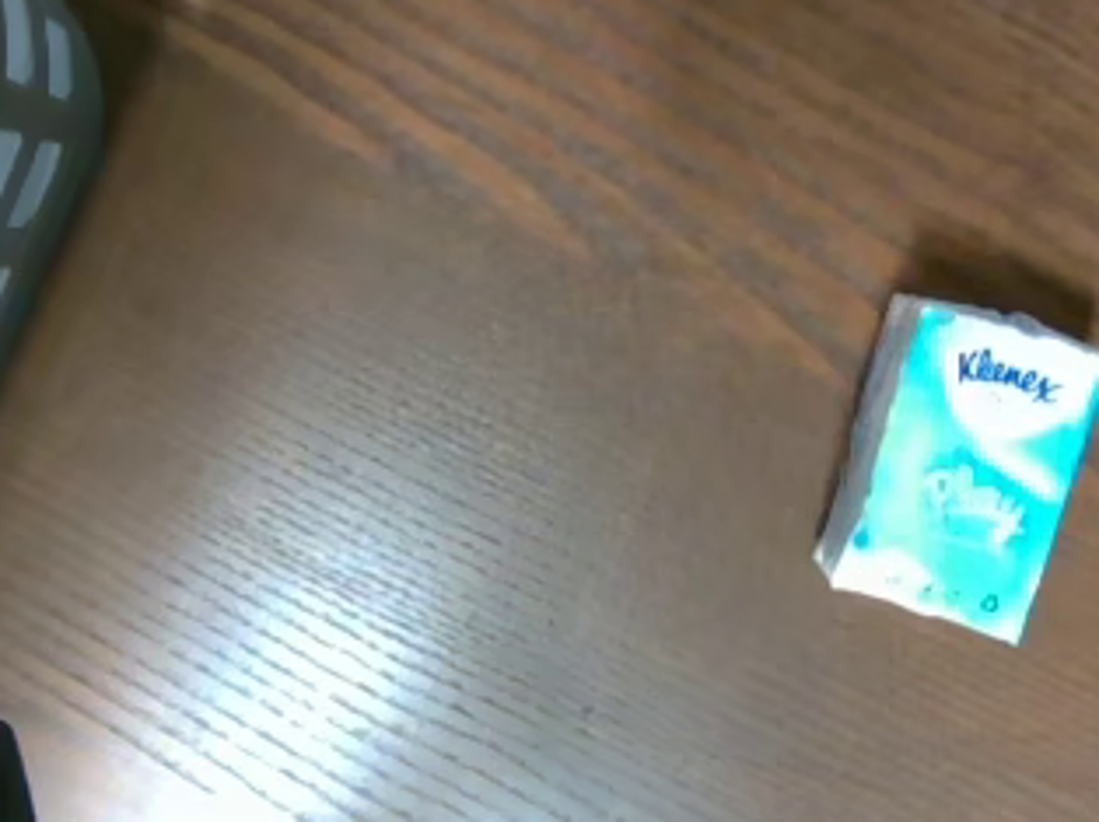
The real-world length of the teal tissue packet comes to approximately 0.075 metres.
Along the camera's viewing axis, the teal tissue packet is 0.273 metres out.
